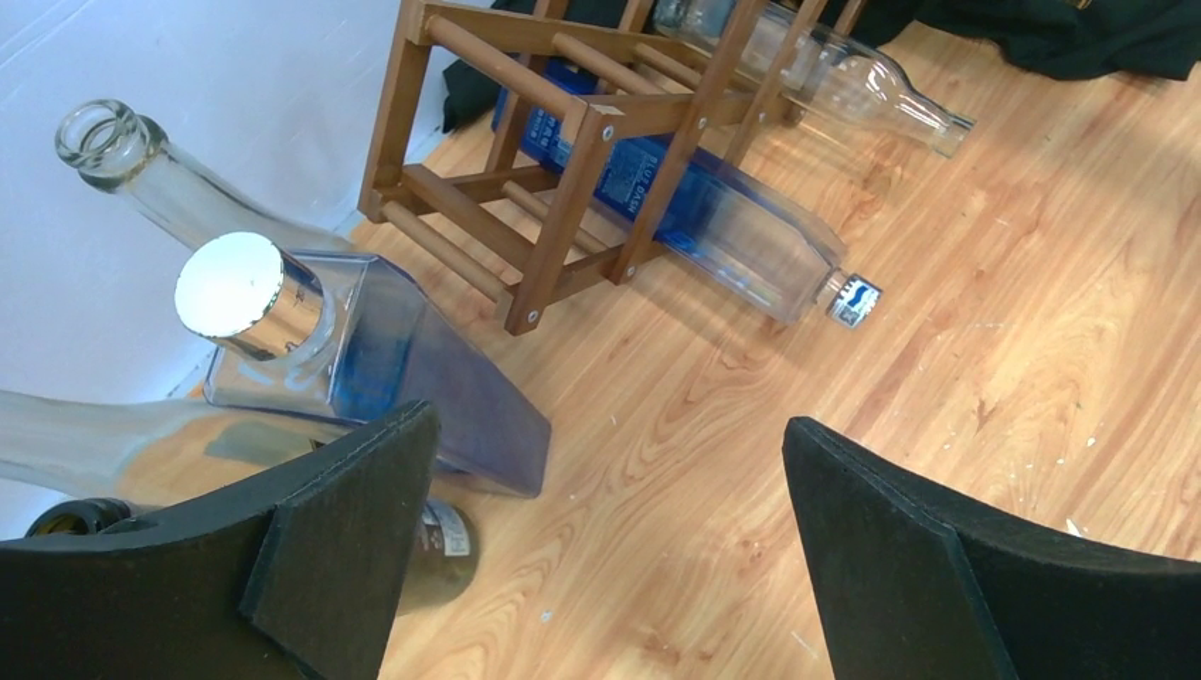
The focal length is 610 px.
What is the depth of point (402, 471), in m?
0.128
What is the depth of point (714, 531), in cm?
43.1
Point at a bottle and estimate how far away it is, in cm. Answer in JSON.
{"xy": [114, 145], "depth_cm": 21.3}
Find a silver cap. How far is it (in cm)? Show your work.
Pixel: (248, 291)
Opposite edges: (192, 257), (304, 339)
Size in the image = √((304 − 192)² + (339 − 257)²) = 139 px
Physical size ≈ 3.9 cm
Depth = focal length × physical size ÷ size in the image = 610 × 3.9 ÷ 139 = 17.1 cm
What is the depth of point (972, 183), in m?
0.495
